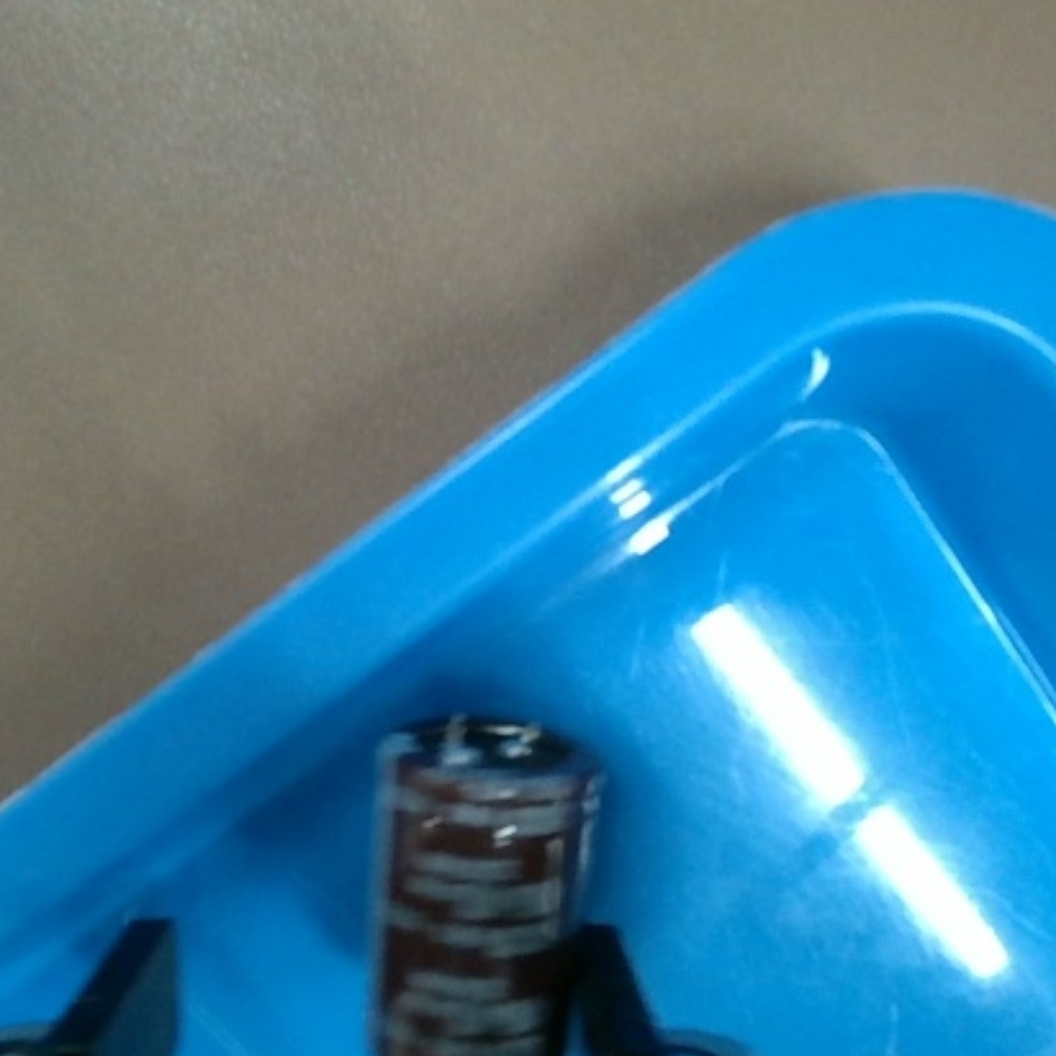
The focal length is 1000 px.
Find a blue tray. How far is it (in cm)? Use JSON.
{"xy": [941, 458], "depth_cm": 13.2}
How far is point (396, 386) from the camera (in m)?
0.144
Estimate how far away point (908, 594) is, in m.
0.144
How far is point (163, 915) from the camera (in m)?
0.158
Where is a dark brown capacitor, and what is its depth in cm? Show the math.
Location: (481, 910)
Edge pixels: (373, 900), (568, 920)
Apparent span = √((568 - 373)² + (920 - 900)²) = 196 px
True span ≈ 2.5 cm
Depth = focal length × true span / apparent span = 1000 × 2.5 / 196 = 12.8 cm
